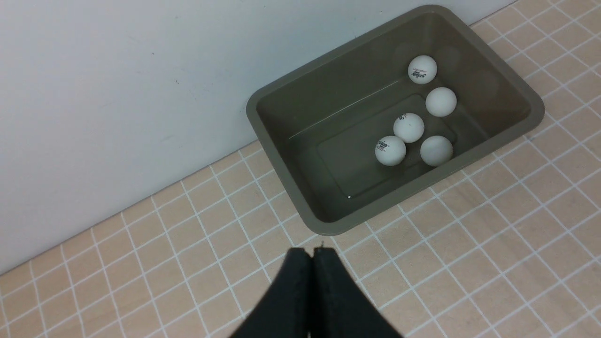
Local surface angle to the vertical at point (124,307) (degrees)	90
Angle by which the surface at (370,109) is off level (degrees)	1
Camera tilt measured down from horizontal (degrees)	61
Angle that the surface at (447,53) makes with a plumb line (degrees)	10
